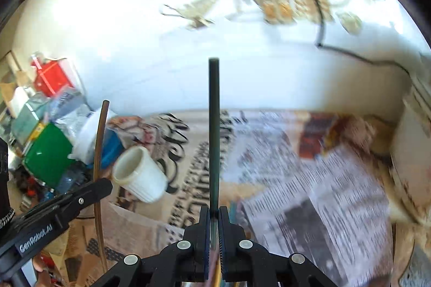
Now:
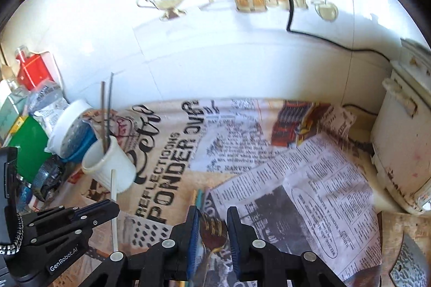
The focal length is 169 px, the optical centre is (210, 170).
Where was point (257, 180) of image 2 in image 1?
[286, 192]
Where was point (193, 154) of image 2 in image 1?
[225, 165]
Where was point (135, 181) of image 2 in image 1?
[166, 190]
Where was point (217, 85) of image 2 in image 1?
[246, 95]
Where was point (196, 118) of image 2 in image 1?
[225, 128]
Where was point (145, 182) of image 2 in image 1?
[177, 192]
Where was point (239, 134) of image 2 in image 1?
[268, 146]
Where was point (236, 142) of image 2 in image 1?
[265, 153]
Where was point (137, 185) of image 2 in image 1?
[169, 195]
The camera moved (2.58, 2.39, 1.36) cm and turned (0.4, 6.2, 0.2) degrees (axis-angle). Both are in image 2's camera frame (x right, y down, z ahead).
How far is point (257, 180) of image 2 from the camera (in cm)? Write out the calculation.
Match in image 1: (286, 192)
Lens distortion: too large to triangulate
Depth by eye ~ 27.5 cm
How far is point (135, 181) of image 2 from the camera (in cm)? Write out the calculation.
Match in image 1: (166, 190)
Lens distortion: too large to triangulate
Depth by eye ~ 33.1 cm
